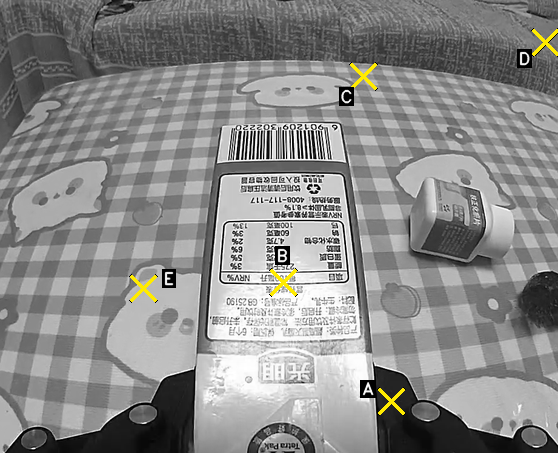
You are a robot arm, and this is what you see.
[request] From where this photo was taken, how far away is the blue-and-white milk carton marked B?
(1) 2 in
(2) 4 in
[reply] 2
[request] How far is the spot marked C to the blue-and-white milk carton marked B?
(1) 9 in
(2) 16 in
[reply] 2
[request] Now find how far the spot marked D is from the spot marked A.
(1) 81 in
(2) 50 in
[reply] 2
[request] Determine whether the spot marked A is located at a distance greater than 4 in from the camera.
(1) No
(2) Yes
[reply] 1
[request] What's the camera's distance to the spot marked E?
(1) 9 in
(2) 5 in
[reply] 1
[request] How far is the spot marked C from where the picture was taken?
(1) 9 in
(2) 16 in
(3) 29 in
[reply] 2
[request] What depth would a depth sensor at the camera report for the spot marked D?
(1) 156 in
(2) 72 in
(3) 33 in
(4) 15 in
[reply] 3
